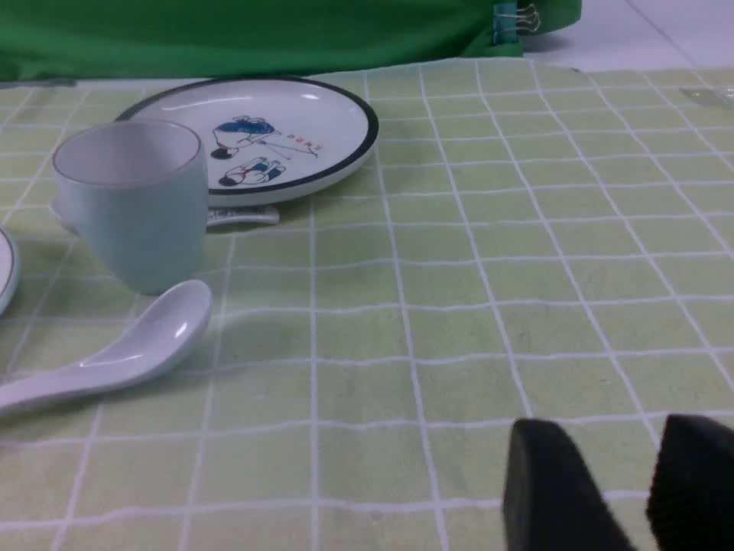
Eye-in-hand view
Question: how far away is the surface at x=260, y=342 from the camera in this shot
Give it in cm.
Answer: Approximately 34.3 cm

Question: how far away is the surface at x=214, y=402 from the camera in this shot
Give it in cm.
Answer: Approximately 31.0 cm

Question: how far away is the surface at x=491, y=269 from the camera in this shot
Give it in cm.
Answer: Approximately 39.5 cm

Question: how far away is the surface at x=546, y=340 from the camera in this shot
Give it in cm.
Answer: Approximately 34.5 cm

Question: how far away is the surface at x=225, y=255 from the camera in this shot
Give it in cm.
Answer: Approximately 40.7 cm

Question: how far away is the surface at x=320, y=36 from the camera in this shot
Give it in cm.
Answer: Approximately 63.9 cm

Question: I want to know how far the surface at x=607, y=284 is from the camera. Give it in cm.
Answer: Approximately 38.3 cm

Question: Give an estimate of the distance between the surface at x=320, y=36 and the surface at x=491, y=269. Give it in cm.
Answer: Approximately 34.5 cm

